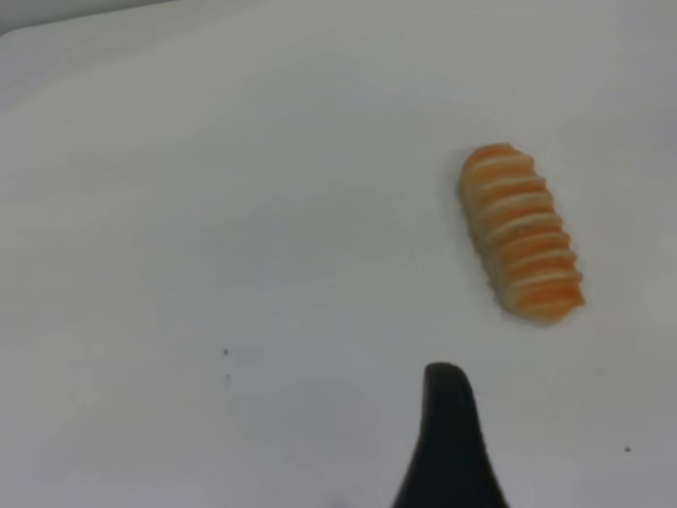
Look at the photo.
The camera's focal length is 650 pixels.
The span of the bread at [520, 232] from edge to edge is 6 cm.
Lengthwise, the bread at [520, 232] comes in at around 14 cm.
The range from the camera to the bread at [520, 232] is 46 cm.
